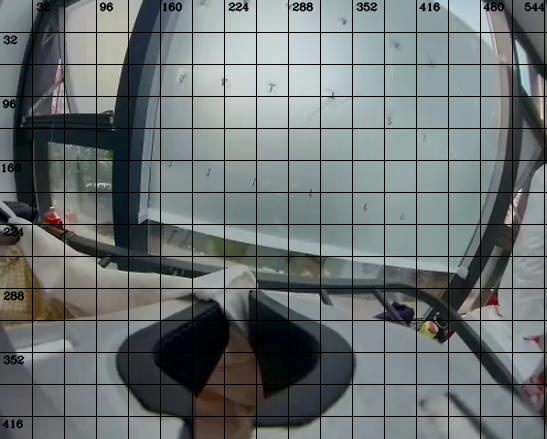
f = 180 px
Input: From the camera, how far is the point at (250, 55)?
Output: 431 mm.
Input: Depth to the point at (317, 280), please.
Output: 298 mm.
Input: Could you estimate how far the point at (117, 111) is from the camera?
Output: 371 mm.
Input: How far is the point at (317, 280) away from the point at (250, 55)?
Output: 636 mm.
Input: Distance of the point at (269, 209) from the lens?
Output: 616 mm.
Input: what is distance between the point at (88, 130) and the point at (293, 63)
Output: 756 mm.
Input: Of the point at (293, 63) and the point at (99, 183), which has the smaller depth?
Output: The point at (293, 63).
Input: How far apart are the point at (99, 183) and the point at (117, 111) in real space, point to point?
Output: 423 mm.
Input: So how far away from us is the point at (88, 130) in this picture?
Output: 396 mm.
